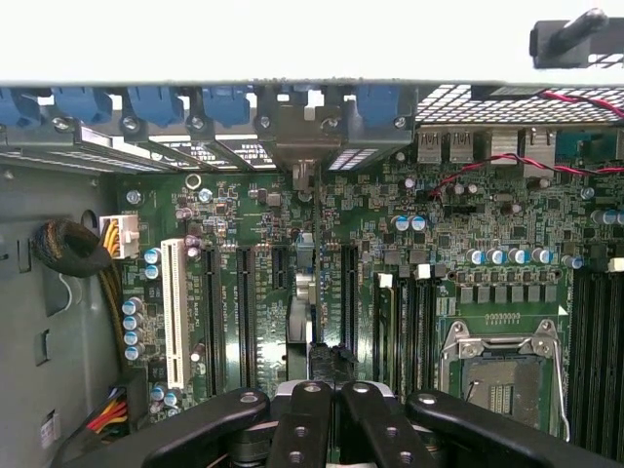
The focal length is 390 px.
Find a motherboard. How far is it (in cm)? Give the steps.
Position in the image: (439, 287)
Edges: (122, 276), (577, 295)
Size in the image = √((577 − 122)² + (295 − 276)²) = 455 px
Real size ≈ 27.7 cm
Distance from the camera = focal length × real size ÷ size in the image = 390 × 27.7 ÷ 455 = 23.7 cm
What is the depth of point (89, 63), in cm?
7.3
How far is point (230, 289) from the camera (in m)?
0.230
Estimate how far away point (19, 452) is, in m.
0.156
